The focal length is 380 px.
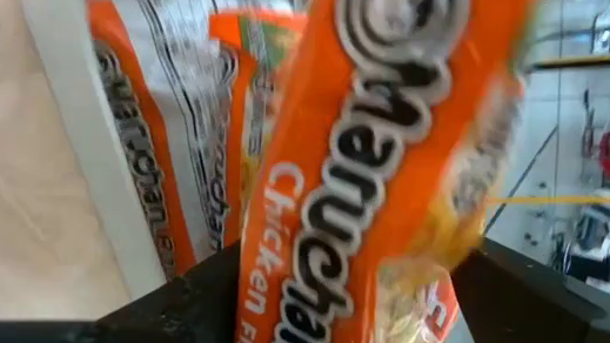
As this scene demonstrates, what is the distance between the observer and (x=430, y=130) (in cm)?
6.0

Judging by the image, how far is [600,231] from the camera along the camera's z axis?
12.984 ft

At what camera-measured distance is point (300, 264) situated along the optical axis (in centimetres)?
6.8

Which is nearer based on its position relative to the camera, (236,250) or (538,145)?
(236,250)

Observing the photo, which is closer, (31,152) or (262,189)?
(262,189)

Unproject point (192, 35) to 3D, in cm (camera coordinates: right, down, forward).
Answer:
(-3.3, -4.0, 11.2)

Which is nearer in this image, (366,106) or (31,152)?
(366,106)

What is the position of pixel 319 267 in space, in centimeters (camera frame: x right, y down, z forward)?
(0.3, 1.7, 6.8)

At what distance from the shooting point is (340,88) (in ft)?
0.200

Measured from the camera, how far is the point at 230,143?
0.330 feet

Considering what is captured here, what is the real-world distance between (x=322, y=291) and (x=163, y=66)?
0.077 metres

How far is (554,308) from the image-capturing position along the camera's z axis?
0.061 metres

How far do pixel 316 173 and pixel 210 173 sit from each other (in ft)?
0.184

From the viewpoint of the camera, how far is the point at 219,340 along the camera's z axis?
0.226 feet

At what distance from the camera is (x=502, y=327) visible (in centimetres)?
7.6

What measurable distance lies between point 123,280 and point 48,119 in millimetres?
63

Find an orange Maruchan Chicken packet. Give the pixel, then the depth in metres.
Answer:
[388,188], 0.063 metres

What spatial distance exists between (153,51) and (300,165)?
0.066m
